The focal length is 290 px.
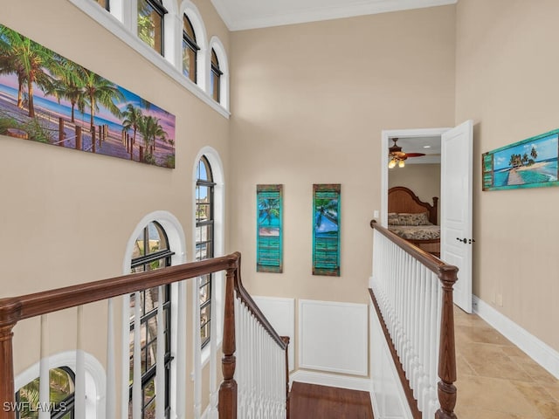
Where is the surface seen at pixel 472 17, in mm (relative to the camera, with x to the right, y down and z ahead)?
(2273, -2252, 3428)

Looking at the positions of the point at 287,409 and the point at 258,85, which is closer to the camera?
the point at 287,409

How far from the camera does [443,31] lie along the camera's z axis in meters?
4.00

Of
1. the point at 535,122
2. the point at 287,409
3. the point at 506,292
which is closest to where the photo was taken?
the point at 535,122

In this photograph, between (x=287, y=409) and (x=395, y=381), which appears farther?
(x=287, y=409)

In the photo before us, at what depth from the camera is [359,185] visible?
4.27m

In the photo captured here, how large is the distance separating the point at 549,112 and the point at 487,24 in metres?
1.54

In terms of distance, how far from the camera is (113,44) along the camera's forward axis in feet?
7.47

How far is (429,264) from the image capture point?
4.52 ft

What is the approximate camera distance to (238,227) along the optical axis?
4.66 meters

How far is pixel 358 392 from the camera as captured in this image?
4109 millimetres

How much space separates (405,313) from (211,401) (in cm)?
131

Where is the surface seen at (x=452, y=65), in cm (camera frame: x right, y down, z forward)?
(236, -198, 399)

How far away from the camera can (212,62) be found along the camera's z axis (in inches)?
168

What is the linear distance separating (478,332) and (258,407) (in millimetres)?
2142

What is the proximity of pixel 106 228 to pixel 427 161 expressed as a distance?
331 inches

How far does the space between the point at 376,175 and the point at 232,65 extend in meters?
2.83

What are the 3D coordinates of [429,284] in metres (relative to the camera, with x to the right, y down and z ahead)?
(0.75, 0.37, 1.45)

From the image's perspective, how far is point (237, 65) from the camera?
4.64 meters

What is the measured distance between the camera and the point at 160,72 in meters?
2.87

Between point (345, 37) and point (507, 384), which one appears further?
point (345, 37)

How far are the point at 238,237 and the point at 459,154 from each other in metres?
3.24

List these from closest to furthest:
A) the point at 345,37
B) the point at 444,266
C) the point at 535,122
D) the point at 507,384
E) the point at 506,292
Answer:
the point at 444,266 → the point at 507,384 → the point at 535,122 → the point at 506,292 → the point at 345,37
